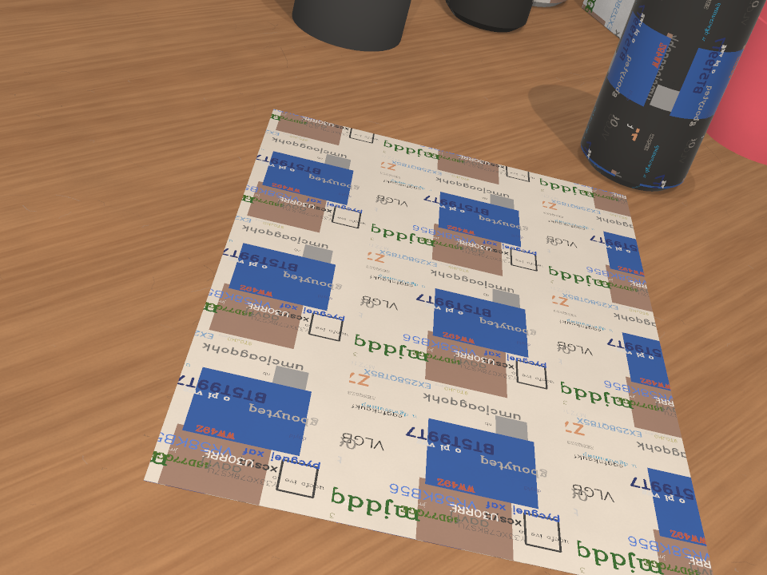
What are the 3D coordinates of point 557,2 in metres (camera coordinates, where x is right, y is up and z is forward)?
(0.138, 0.226, 0.867)

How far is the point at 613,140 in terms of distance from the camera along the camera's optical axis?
0.633 meters

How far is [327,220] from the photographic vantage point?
53.9 cm

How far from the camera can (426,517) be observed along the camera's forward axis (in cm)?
39.4

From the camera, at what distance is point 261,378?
43.3 centimetres

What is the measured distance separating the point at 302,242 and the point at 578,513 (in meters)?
0.187

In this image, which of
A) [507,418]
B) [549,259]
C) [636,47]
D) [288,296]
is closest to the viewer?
[507,418]

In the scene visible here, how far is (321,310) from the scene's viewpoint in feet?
1.571

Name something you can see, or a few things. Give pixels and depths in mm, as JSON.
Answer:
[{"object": "mug", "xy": [746, 101], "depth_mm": 709}]

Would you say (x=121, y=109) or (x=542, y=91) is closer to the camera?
(x=121, y=109)

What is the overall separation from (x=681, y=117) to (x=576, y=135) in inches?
3.46

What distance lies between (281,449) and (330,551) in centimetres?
4.9

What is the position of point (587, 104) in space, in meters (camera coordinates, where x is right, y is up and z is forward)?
(0.137, 0.123, 0.733)

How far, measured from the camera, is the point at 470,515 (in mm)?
400

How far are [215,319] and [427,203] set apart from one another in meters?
0.162

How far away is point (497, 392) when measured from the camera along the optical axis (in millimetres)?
461

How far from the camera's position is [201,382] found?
42.3 cm

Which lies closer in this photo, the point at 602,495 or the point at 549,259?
the point at 602,495
